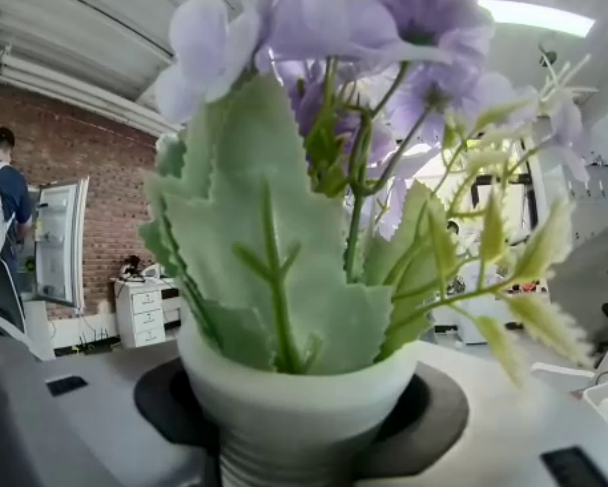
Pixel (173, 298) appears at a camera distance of 2.29 metres.
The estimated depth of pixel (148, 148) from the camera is 1.98 metres.
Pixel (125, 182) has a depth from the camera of 1.78 metres.
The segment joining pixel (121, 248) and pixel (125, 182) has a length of 0.74 metres.
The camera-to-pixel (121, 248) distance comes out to 1.79 metres.
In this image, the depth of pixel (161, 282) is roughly 1.73 metres.
